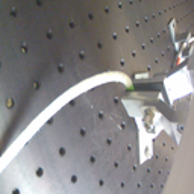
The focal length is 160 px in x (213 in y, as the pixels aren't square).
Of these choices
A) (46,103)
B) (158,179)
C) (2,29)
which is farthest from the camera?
(158,179)

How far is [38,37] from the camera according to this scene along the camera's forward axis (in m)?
0.124

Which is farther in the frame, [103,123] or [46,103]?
[103,123]

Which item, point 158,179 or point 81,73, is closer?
point 81,73

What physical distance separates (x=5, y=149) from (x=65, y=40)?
3.39 inches

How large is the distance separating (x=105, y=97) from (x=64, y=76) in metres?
0.048

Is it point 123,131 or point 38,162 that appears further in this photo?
point 123,131

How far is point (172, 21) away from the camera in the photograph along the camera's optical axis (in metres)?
0.262

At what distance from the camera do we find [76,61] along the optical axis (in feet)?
0.479

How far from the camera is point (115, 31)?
177 millimetres

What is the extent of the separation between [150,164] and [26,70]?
0.186 metres

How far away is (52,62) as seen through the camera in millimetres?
132

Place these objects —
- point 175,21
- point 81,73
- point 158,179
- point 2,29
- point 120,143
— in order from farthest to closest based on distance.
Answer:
point 175,21
point 158,179
point 120,143
point 81,73
point 2,29

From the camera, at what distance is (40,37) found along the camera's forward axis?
125 millimetres

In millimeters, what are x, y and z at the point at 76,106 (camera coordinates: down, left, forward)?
(6, 18, 145)

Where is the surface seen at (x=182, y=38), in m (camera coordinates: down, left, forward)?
(-0.080, -0.154, 0.254)

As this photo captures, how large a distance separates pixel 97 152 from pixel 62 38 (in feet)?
0.292

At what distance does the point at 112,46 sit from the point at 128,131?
7.6 centimetres

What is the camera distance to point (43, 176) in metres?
0.124

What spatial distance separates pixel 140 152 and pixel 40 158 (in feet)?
0.415

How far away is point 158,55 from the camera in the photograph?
0.232 meters

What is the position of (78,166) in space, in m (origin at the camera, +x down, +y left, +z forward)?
(0.047, 0.017, 0.145)

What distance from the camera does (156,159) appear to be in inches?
8.89
